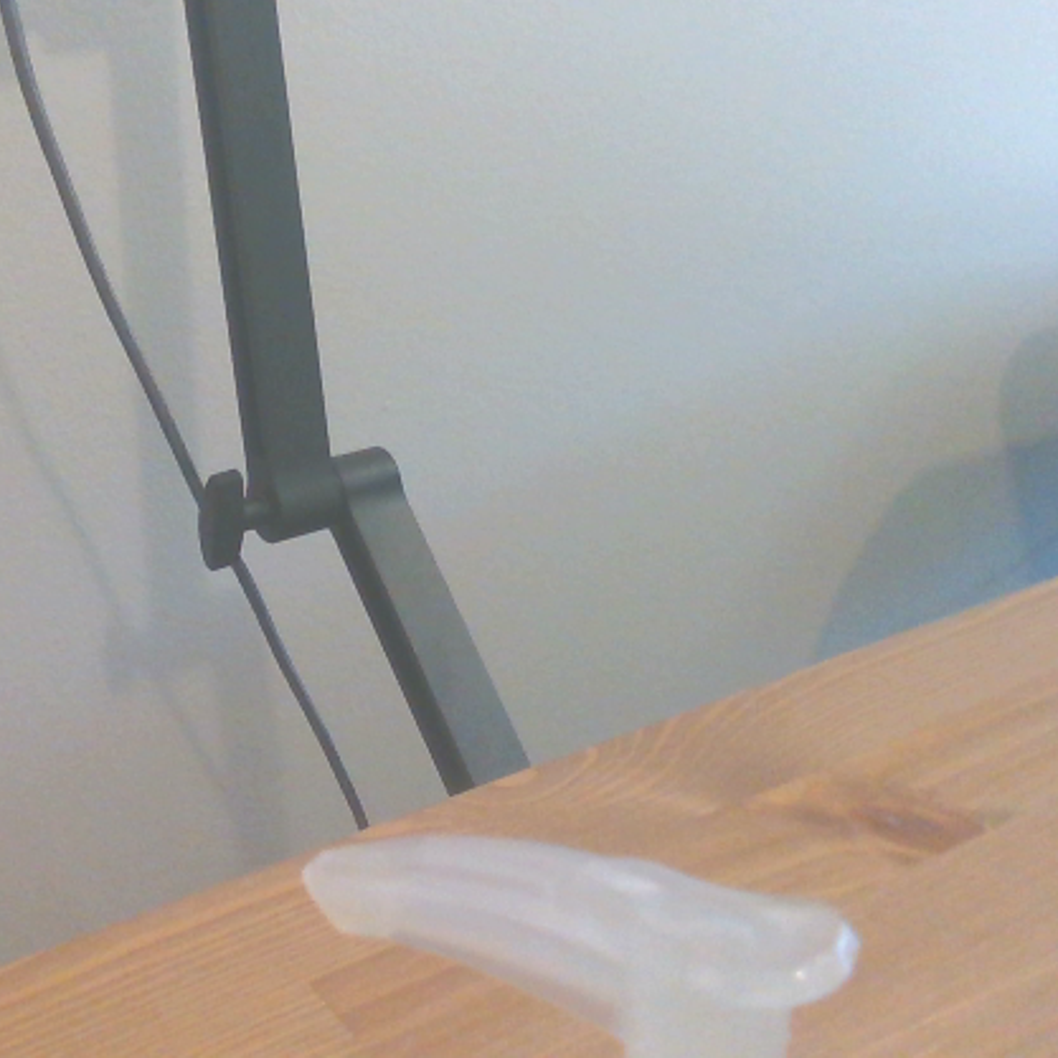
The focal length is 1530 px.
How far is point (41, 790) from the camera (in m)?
0.730
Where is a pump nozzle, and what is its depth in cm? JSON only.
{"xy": [584, 932], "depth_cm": 35.9}
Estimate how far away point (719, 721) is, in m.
0.463
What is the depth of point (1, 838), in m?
0.728
